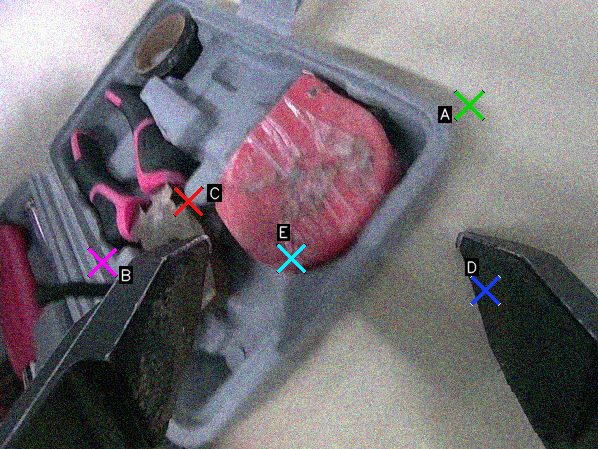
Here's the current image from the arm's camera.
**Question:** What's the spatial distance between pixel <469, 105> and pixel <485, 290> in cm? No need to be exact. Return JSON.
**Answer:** {"estimate_cm": 6}

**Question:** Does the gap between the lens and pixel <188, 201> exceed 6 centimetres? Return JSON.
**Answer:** {"estimate": true}

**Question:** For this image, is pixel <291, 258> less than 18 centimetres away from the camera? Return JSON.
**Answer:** {"estimate": true}

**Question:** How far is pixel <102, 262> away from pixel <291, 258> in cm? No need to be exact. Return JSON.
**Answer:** {"estimate_cm": 9}

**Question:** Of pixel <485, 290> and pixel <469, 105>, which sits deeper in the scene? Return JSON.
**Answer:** {"estimate": "pixel <469, 105>"}

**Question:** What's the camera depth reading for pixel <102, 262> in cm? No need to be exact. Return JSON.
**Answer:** {"estimate_cm": 15}

